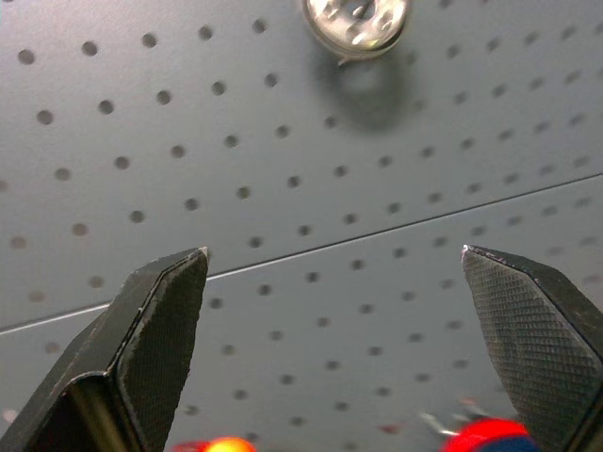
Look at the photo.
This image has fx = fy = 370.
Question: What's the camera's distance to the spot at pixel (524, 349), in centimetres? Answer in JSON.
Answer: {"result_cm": 7.6}

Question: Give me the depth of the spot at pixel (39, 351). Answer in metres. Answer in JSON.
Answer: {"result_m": 0.187}

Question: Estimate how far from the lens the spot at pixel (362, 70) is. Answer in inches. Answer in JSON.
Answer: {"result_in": 8.1}

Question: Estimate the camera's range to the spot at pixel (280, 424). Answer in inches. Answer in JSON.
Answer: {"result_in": 8.5}

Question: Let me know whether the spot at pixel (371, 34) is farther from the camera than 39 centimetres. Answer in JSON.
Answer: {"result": false}

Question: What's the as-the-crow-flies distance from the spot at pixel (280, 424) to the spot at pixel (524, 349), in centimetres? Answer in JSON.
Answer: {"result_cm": 17.7}

